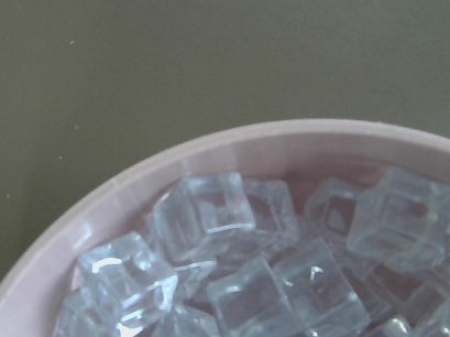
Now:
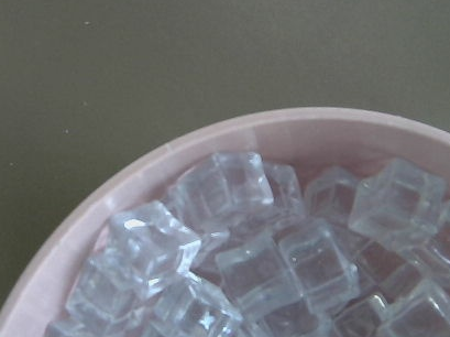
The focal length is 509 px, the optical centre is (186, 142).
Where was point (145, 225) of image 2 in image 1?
[120, 261]
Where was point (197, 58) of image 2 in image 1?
[190, 67]
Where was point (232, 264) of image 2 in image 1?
[224, 295]
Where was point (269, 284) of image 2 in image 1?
[266, 315]
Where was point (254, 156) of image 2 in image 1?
[235, 177]
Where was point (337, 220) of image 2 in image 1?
[339, 239]
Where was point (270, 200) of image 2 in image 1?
[253, 225]
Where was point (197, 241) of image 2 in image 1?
[173, 276]
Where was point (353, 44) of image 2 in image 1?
[362, 32]
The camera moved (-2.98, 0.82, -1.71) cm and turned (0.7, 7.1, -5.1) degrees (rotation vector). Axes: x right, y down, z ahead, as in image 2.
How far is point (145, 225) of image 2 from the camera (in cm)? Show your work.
Match in image 1: (120, 261)
Lens distortion: small
With the camera's turn undone = (120, 261) rotated by (-0.7, -7.1, 5.1) degrees = (43, 261)
Shift in x = 43 - 145 = -102 px
Pixels from centre = 43 - 186 = -143 px
Depth = (focal length * move right - pixels from centre * move ahead) / shift = (509 * (-2.98) - (-143) * (-1.71)) / (-102) = (-1516.82 - 244.53) / (-102) = -1761.35 / (-102) = 17.3 cm
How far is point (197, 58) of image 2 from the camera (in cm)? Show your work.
Match in image 1: (190, 67)
Lens distortion: small
With the camera's turn undone = (190, 67) rotated by (-0.7, -7.1, 5.1) degrees = (133, 71)
Shift in x = 133 - 197 = -64 px
Pixels from centre = 133 - 186 = -53 px
Depth = (focal length * move right - pixels from centre * move ahead) / shift = (509 * (-2.98) - (-53) * (-1.71)) / (-64) = (-1516.82 - 90.63) / (-64) = -1607.45 / (-64) = 25.1 cm
